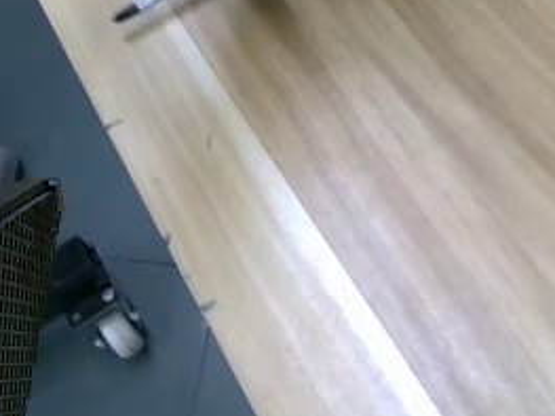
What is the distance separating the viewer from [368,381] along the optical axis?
0.30 metres

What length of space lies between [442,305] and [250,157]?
0.10 meters

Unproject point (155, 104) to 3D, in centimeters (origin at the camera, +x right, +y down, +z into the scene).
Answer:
(-5.4, -4.6, 36.6)

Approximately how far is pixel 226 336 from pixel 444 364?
0.263ft

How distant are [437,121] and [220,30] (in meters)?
0.11

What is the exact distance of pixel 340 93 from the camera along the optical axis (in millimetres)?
344

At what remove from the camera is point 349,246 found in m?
0.32

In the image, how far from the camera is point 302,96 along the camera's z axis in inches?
13.72

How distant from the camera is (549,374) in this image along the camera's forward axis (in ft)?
0.93

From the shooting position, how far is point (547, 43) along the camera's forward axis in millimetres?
327

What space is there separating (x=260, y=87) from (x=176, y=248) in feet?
0.26

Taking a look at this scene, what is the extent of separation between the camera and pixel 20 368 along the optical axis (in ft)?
0.29

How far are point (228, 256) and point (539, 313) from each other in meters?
0.12

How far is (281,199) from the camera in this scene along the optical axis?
332 mm

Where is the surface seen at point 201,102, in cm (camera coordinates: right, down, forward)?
(-3.3, -4.7, 36.1)

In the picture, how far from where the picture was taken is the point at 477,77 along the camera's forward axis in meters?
0.33

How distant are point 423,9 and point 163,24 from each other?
120mm

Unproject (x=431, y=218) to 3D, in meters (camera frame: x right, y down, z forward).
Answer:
(0.058, 0.003, 0.314)
